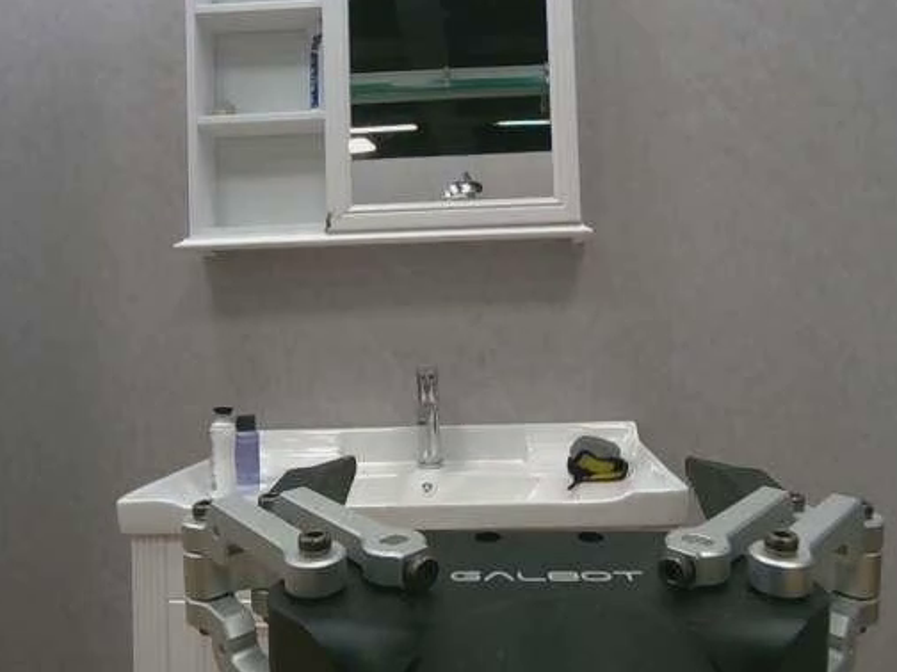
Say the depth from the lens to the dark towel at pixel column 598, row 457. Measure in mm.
It's 1185 millimeters away.
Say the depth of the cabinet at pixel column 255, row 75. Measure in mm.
It's 1422 millimeters away.
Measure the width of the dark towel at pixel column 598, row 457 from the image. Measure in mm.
That'd be about 94 millimeters.
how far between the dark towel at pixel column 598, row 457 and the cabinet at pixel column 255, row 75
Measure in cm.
It comes to 102.0 centimeters.
